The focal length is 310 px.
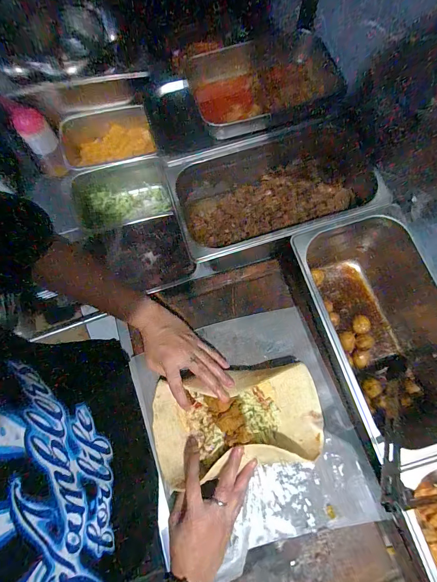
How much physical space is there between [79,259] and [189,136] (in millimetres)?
348

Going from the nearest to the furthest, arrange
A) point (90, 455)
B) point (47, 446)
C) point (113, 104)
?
point (47, 446), point (90, 455), point (113, 104)

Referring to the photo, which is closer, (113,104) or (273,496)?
(273,496)

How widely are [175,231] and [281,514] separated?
46.5 cm

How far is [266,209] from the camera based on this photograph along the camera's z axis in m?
0.554

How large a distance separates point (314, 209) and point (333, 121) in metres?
0.136

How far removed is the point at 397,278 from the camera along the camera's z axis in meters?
0.540

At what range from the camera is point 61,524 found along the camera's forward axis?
0.242 m

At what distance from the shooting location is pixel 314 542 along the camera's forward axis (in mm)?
425

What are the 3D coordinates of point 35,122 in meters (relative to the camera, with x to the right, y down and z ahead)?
(-0.325, -0.299, 0.543)

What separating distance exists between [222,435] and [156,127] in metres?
0.599

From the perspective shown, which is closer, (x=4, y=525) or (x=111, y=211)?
(x=4, y=525)

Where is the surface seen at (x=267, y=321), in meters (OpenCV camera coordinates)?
(0.083, 0.053, 0.523)

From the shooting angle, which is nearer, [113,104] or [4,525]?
[4,525]

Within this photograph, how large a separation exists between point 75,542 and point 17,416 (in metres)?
0.123

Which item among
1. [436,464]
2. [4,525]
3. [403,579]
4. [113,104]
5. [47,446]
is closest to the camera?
[4,525]

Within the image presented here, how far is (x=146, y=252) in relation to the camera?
53.8 cm

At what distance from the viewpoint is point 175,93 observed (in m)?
0.561

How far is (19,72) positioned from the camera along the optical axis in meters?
0.478

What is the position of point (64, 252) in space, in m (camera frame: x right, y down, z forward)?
(-0.247, -0.061, 0.491)

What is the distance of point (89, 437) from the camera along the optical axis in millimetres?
307

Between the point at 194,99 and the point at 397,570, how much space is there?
808 millimetres

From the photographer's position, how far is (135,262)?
1.745ft
